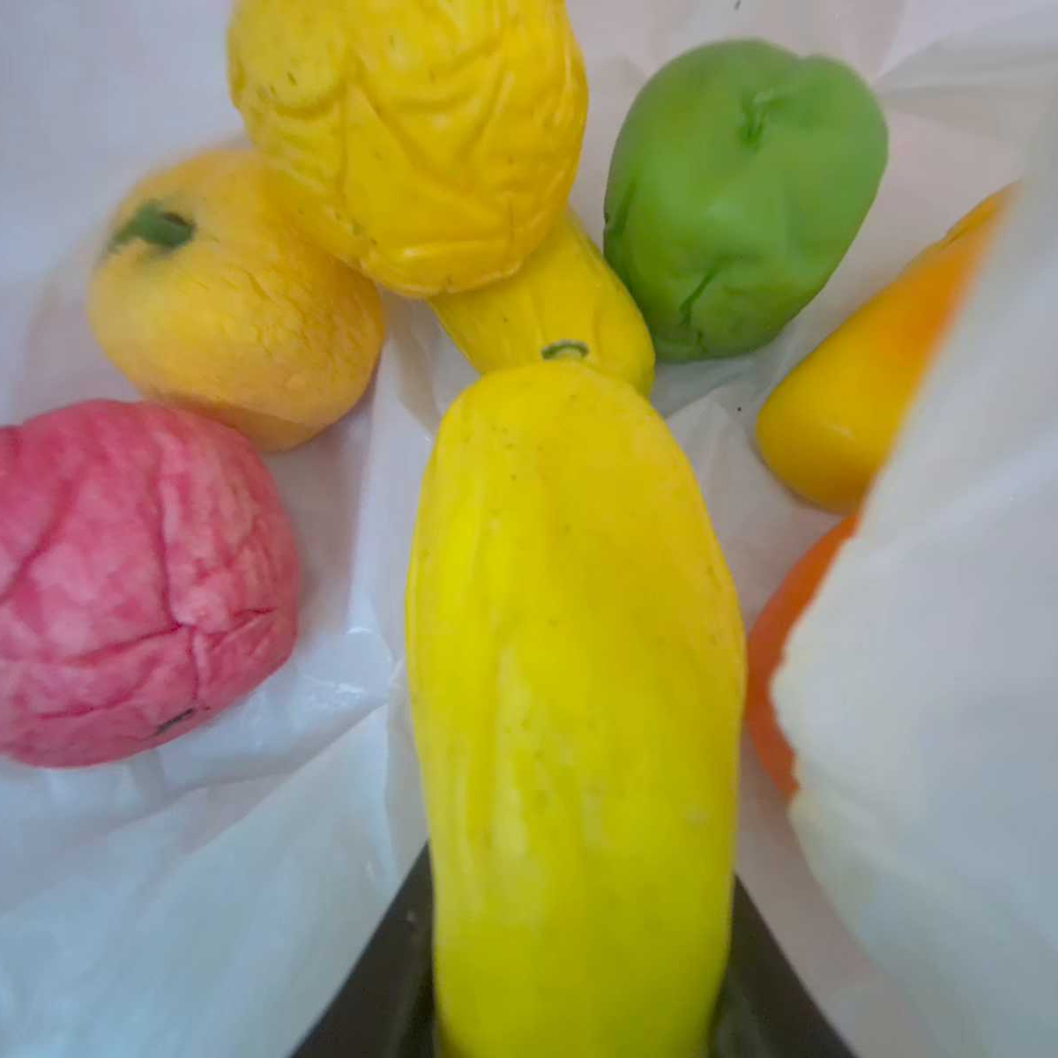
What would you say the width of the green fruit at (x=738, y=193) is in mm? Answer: Roughly 62 mm
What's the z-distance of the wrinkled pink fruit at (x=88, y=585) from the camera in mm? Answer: Roughly 101 mm
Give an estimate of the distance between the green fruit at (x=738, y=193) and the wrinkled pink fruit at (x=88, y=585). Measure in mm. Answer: Roughly 148 mm
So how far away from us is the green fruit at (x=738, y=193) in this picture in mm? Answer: Roughly 134 mm
